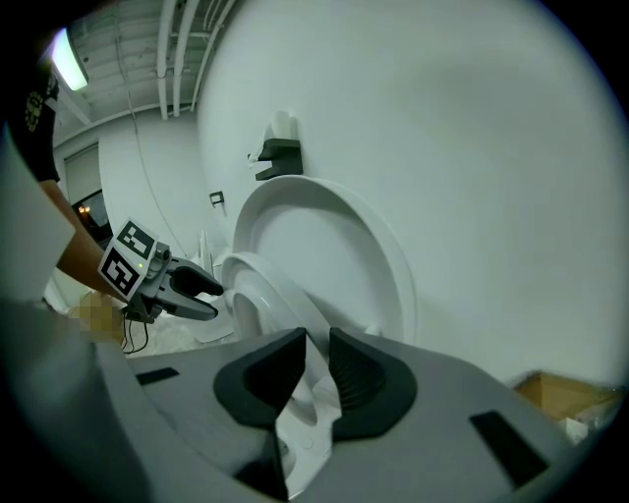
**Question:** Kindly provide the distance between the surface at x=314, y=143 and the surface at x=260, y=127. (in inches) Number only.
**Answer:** 13

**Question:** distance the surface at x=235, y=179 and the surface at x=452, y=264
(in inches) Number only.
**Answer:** 43

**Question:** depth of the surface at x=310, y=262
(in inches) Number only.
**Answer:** 8

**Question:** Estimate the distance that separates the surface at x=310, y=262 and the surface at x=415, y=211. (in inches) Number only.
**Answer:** 8

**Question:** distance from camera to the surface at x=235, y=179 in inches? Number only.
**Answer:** 32

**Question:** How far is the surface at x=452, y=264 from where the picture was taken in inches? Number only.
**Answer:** 8

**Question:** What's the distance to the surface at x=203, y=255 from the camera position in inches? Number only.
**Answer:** 34

